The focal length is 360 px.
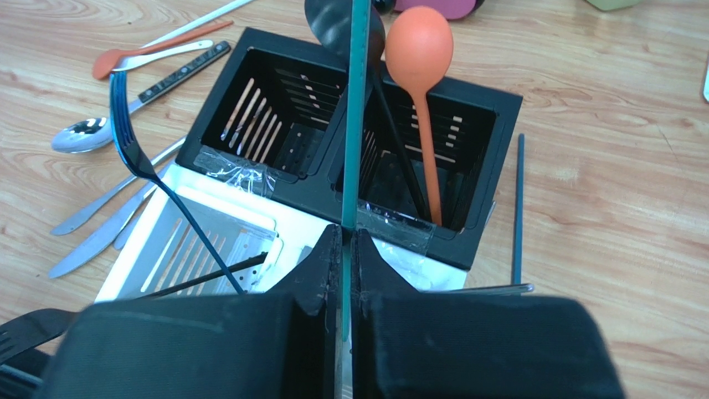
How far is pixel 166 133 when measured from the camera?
1.269 feet

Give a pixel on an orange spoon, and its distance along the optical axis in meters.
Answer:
[419,50], 0.196 meters

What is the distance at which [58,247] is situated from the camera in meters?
0.362

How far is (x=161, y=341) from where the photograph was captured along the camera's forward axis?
32mm

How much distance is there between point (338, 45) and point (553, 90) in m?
0.251

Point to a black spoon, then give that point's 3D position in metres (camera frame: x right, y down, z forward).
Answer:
(333, 21), at (-0.009, -0.098, 0.197)

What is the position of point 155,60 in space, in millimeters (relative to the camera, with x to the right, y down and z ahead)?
(-229, -162, 418)

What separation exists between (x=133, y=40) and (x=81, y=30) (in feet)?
0.264

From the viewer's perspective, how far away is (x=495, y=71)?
35.9cm

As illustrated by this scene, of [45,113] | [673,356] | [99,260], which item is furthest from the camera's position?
[45,113]

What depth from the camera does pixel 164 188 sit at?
213mm

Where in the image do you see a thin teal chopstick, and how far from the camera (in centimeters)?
(354, 124), 11.3 centimeters

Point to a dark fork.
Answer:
(134, 154)

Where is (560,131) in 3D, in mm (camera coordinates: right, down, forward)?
(197, -63, 333)

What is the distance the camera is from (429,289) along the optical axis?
0.188m

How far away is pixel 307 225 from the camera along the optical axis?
0.653 ft

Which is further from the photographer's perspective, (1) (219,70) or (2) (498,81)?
(1) (219,70)

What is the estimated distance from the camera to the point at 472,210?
0.626 ft

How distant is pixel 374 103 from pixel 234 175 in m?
0.101

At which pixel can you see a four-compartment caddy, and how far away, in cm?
(308, 195), 20.5 cm

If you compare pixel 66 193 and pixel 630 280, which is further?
pixel 66 193

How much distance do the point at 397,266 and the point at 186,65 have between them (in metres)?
0.352
